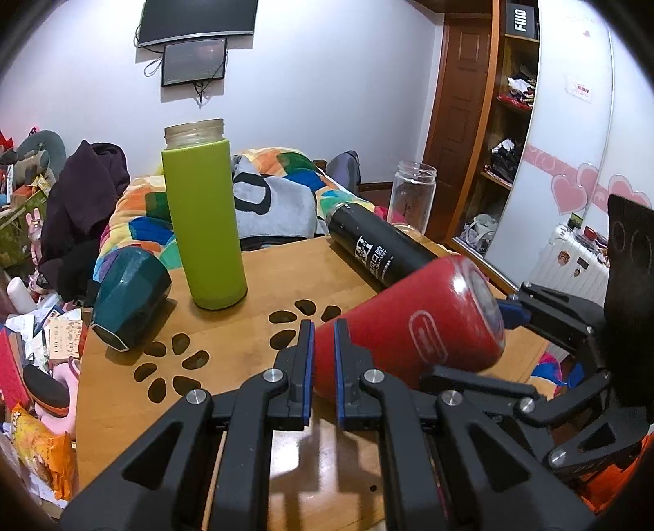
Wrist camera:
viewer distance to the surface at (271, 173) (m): 0.864
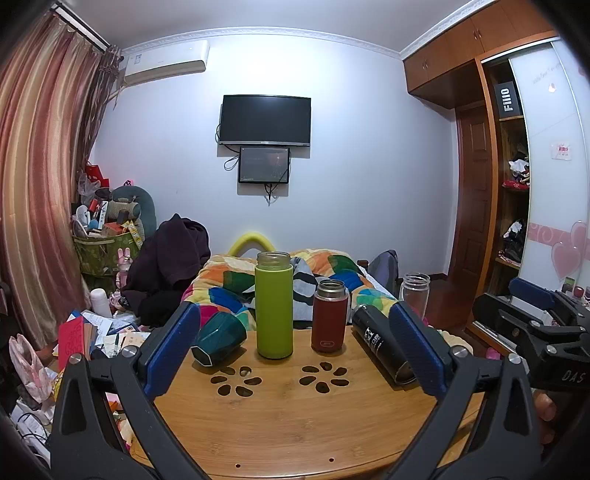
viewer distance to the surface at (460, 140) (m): 1.902
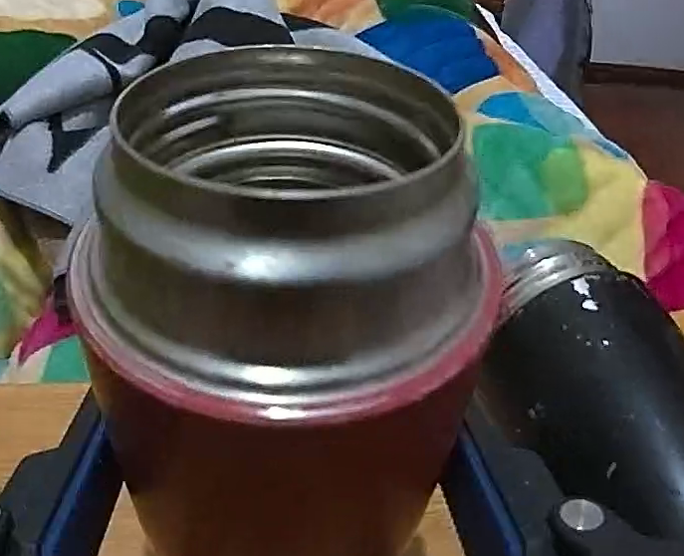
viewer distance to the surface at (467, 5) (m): 0.714
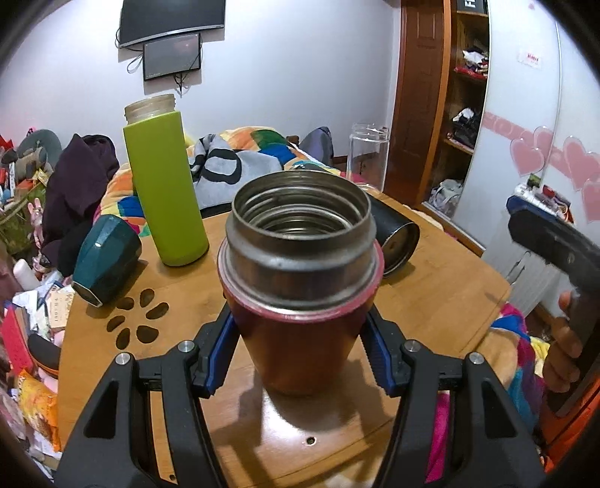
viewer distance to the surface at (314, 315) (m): 0.061
